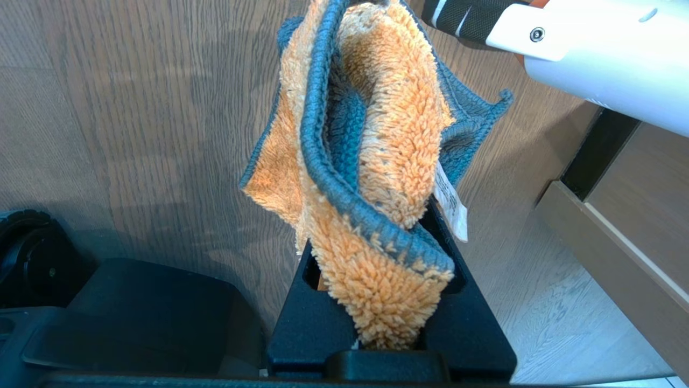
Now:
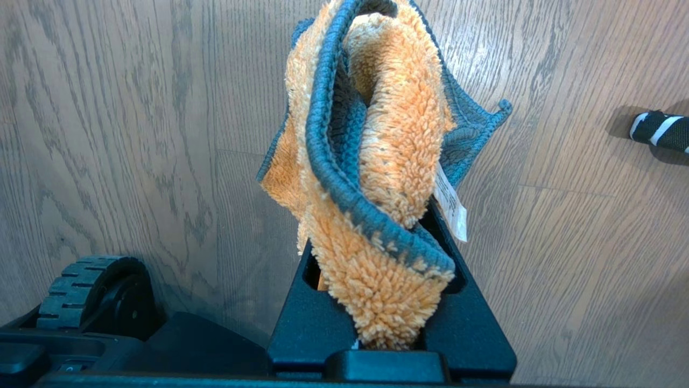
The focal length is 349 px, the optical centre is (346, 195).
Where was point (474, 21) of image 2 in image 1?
out of view
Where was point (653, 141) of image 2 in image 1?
[433, 23]
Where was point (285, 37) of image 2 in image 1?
out of view
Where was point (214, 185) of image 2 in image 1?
out of view
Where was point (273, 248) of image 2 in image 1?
[50, 182]
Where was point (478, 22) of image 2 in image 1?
out of view
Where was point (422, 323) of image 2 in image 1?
on the gripper
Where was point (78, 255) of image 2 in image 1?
out of view
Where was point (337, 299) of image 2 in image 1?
on the gripper
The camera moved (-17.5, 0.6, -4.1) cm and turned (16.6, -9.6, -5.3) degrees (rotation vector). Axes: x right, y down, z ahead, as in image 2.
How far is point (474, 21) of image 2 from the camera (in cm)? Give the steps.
Same point in image 1: out of view, so can't triangulate
Estimated depth ≈ 36.5 cm
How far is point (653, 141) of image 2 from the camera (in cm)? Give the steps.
Same point in image 1: (433, 23)
Lens distortion: small
Without the rotation = (433, 23) rotated by (-16.6, 9.6, 5.3) degrees = (498, 140)
Parallax in x = 498 − 653 = -155 px
Pixels from centre = 498 − 346 = 152 px
Depth = (focal length × move right − pixels from centre × move ahead) / parallax = (349 × (-17.5) − 152 × (-4.1)) / (-155) = (-6107.5 − (-623.2)) / (-155) = -5484.3 / (-155) = 35.4 cm
